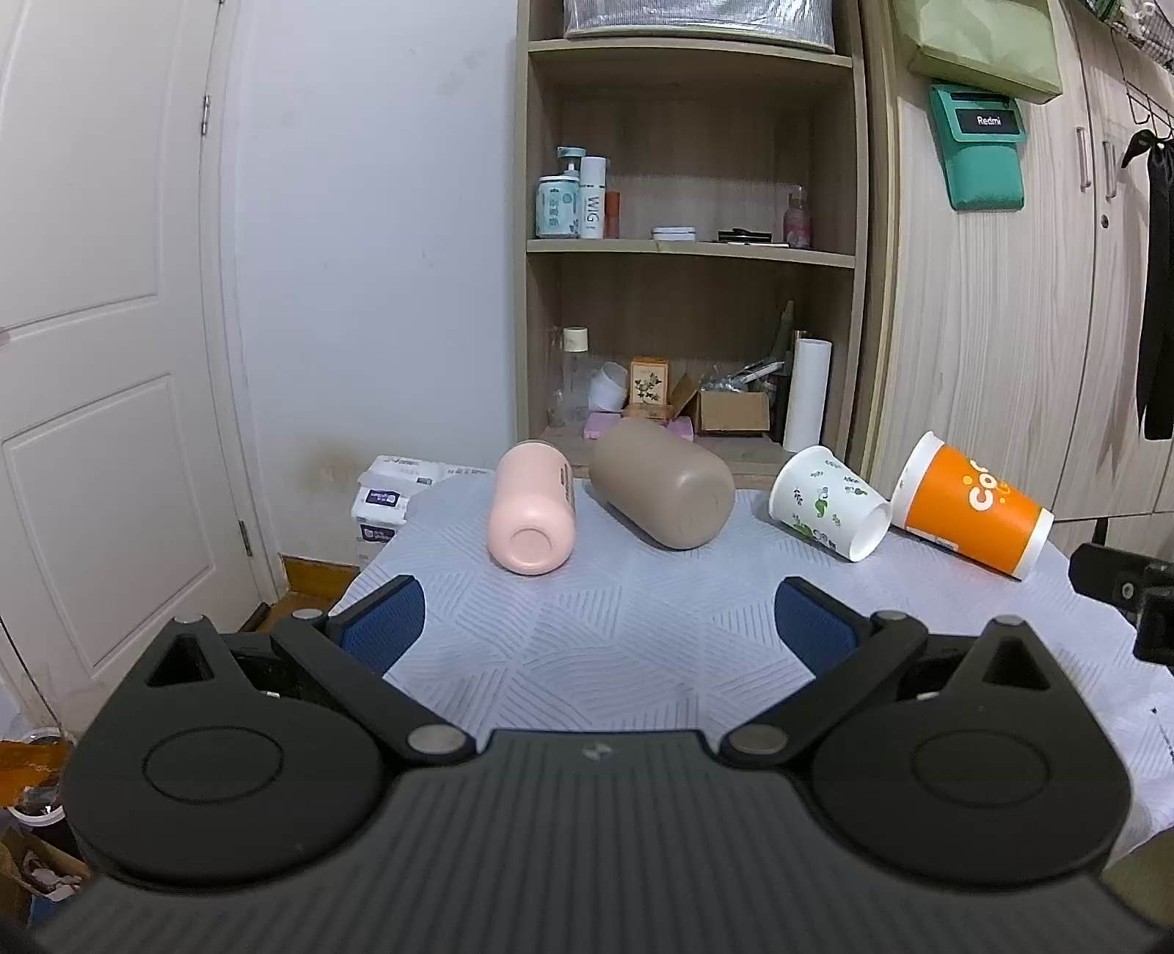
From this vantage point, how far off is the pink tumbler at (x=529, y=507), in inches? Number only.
13.6
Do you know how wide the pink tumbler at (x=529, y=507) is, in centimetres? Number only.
5.6
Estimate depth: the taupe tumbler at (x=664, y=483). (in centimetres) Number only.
37.5
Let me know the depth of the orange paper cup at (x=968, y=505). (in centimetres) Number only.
35.0
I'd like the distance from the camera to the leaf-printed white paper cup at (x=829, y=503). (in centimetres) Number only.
37.5
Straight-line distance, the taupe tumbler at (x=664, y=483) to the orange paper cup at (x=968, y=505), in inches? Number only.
9.6
